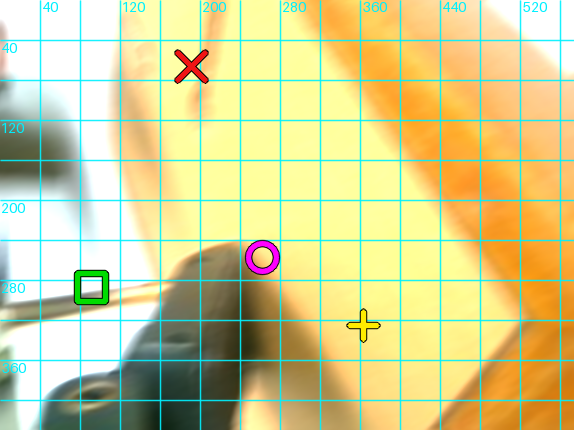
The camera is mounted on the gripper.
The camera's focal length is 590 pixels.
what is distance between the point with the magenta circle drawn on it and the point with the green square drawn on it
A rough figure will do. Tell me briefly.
Close to 143 millimetres.
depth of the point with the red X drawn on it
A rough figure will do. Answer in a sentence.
That's 123 millimetres.
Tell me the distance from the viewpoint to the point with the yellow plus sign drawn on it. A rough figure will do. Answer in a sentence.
It's about 70 millimetres away.
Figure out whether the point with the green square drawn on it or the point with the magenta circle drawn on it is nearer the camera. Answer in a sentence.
The point with the magenta circle drawn on it is closest.
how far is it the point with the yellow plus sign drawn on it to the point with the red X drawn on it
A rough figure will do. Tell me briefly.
Close to 74 millimetres.
